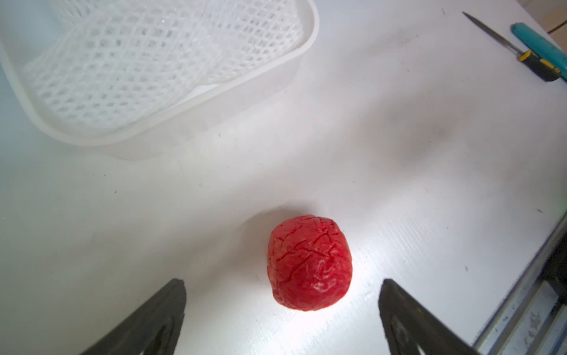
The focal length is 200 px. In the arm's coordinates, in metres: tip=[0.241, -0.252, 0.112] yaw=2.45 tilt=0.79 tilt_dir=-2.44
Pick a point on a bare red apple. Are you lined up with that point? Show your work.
Bare red apple: pixel (309, 262)
Where the gripper would land if it went straight down: (268, 270)
Offset right in the picture: about 0.027 m
Offset up in the picture: about 0.007 m
Picture right, in the arm's axes = (cos(yaw), sin(yaw)) = (cos(2.45), sin(2.45)) = (-0.770, 0.638)
Picture up, in the arm's axes = (-sin(yaw), cos(yaw)) = (-0.638, -0.770)
Move = offset right * picture right + offset up * picture up = 0.027 * (-0.770, 0.638) + 0.007 * (-0.638, -0.770) = (-0.025, 0.012) m
Goal = tip + move = (0.241, -0.252) + (-0.025, 0.012) = (0.216, -0.240) m
Length of the move = sqrt((-0.025)^2 + 0.012^2) = 0.028 m
Lined up (within 0.02 m)? 0.028 >= 0.02, so no
